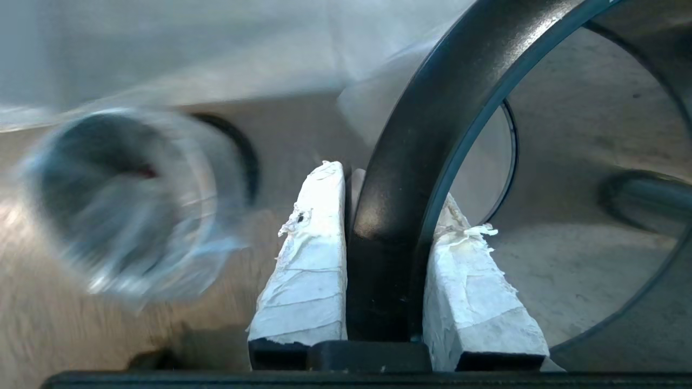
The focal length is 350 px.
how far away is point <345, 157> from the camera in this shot About 70.8 cm.
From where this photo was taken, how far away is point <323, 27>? 69.1 cm from the camera.
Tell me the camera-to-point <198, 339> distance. I'd estimate 73.0 cm.
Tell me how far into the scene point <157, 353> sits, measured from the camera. 72.3 cm.
